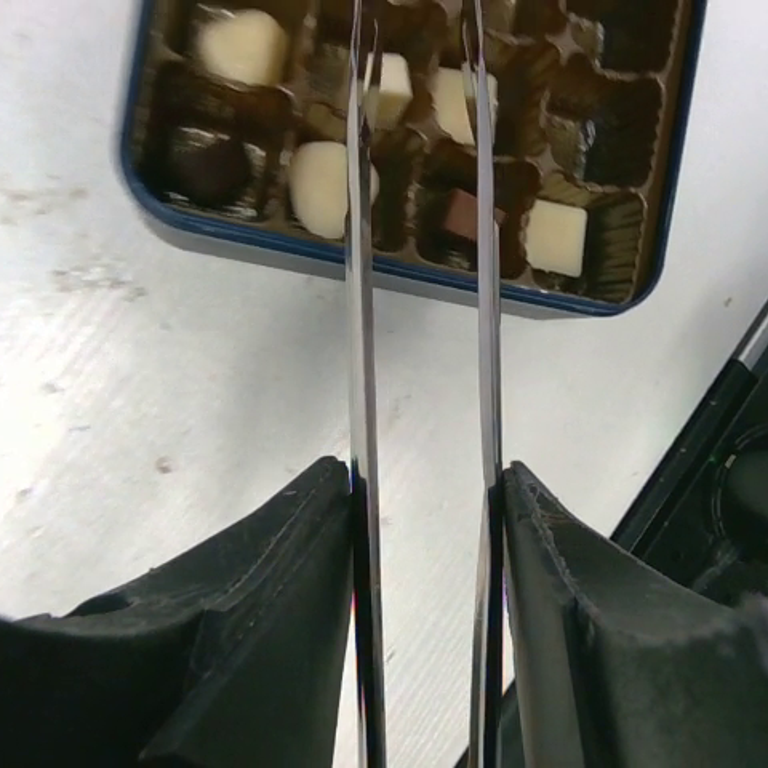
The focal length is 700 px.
lateral delta fingertips to the compartmented box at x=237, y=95
In centimeters, please.
About 6.3 cm to the left, I think.

Does the cream-white chocolate at x=322, y=156 lie on the left-hand or right-hand side of the gripper?
Left, no doubt.

Robot, how far forward along the gripper's axis is the cream-white chocolate at x=322, y=156 from your fingertips? In centimeters, please.
Close to 13.4 cm.

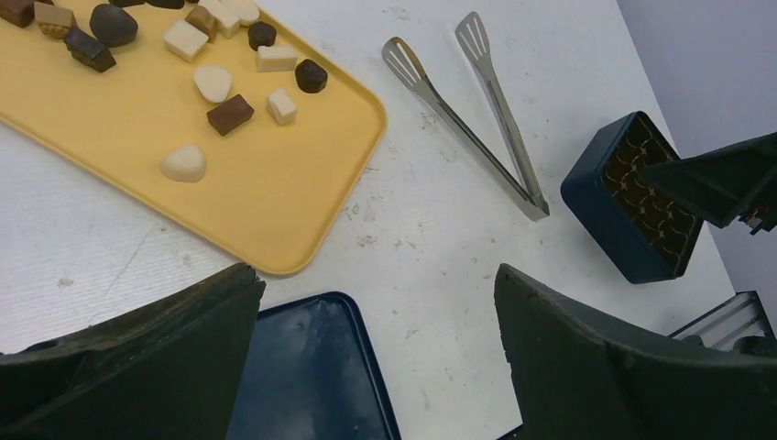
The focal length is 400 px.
lateral delta fingertips to the yellow tray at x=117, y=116
In centimeters, please.
About 21.5 cm to the left, I think.

Robot, how far forward along the gripper's axis is the yellow tray from your fingertips? In centimeters, please.
Close to 18.6 cm.

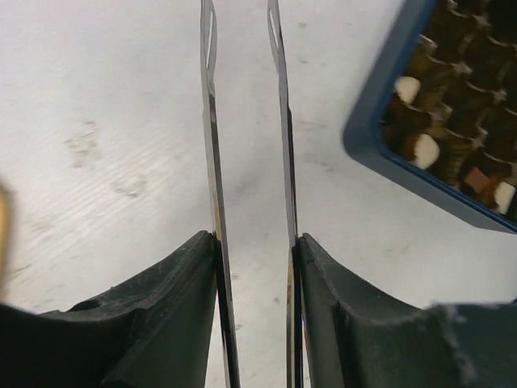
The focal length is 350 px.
lateral delta fingertips to the compartmented box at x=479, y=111
In centimeters, please.
About 18.1 cm to the right, I think.

Robot, how far forward along the gripper's axis is the compartmented box from your fingertips? In centimeters, please.
Close to 16.0 cm.

